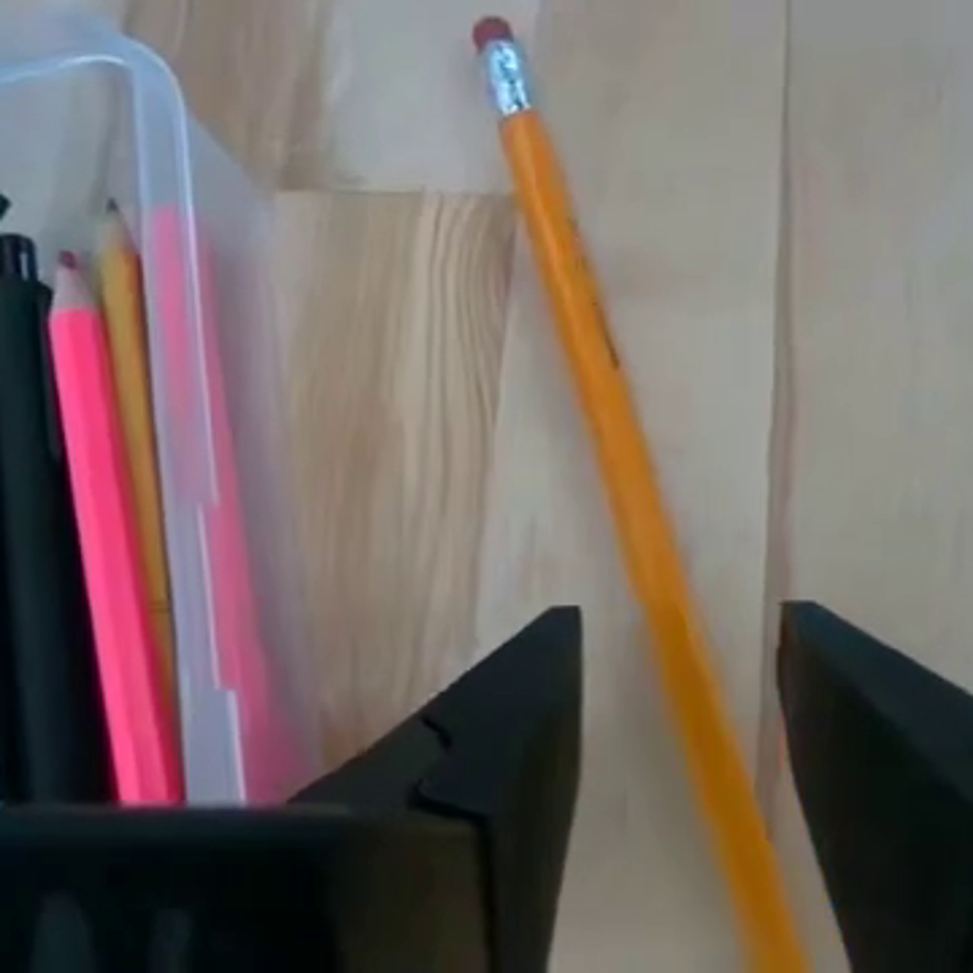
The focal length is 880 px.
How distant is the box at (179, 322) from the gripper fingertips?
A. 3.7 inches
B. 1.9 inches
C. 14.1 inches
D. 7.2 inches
A
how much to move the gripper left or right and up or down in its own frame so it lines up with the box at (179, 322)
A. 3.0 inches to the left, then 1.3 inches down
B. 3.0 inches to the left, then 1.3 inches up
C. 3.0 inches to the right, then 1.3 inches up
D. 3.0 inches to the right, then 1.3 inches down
B
